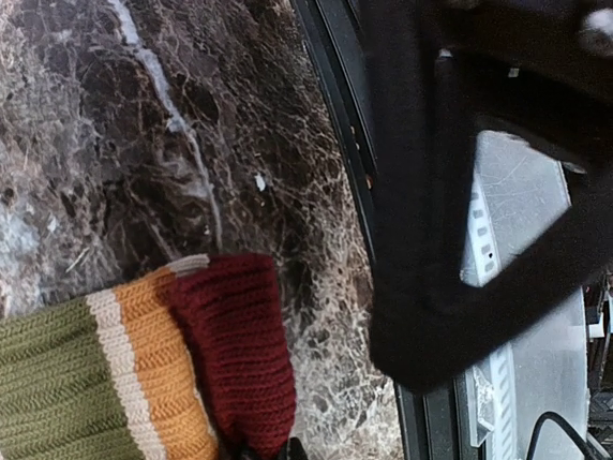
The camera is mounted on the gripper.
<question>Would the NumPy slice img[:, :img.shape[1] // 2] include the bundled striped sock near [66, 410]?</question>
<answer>yes</answer>
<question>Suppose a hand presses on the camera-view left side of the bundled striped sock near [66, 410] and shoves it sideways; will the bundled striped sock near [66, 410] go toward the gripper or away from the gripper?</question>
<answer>toward the gripper</answer>
